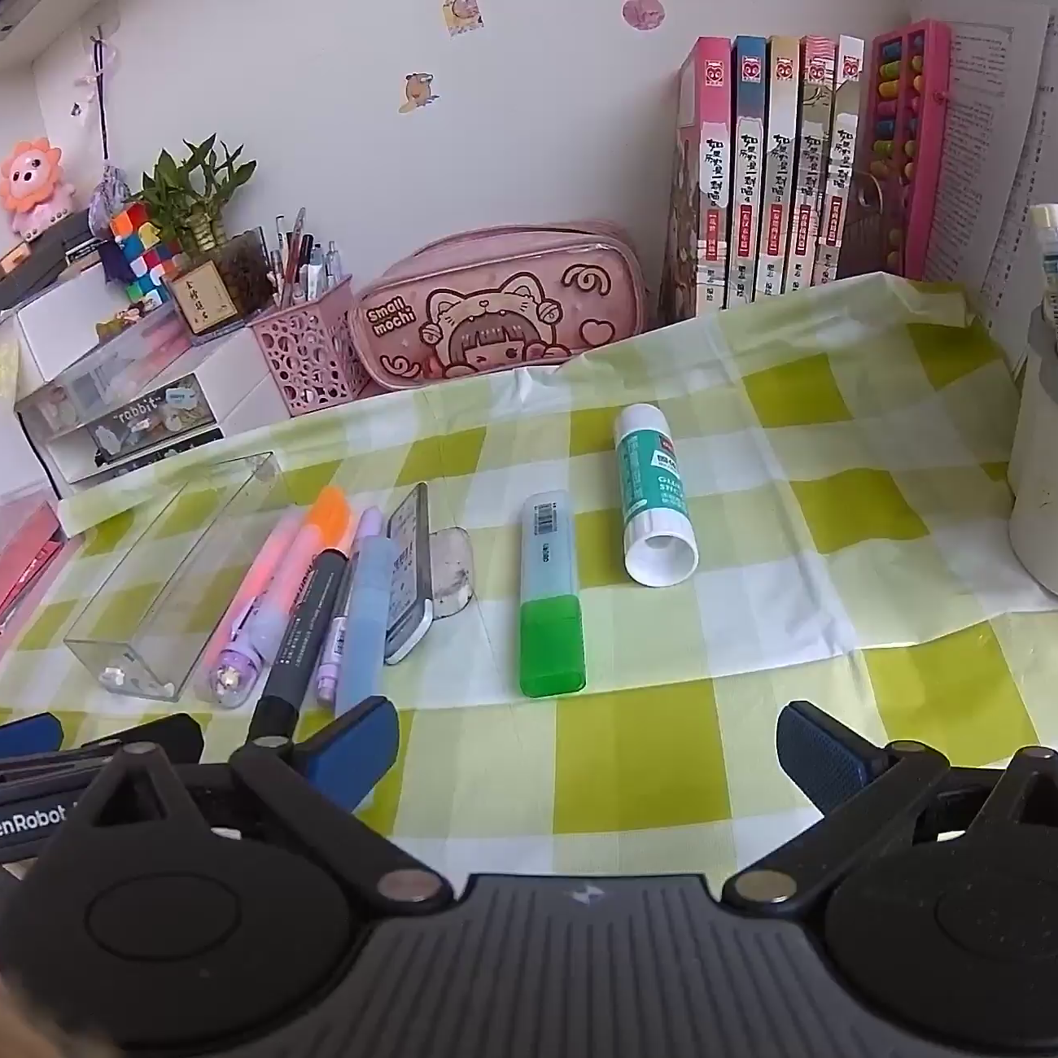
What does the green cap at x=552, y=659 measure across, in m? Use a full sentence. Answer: The real-world width of the green cap at x=552, y=659 is close to 0.024 m.
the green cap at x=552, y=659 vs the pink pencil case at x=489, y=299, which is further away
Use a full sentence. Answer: When the green cap at x=552, y=659 and the pink pencil case at x=489, y=299 are compared by camera distance, the farther is the pink pencil case.
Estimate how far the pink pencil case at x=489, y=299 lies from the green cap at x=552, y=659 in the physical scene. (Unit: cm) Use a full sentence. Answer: The estimated distance from the pink pencil case at x=489, y=299 to the green cap at x=552, y=659 is 29.9 cm.
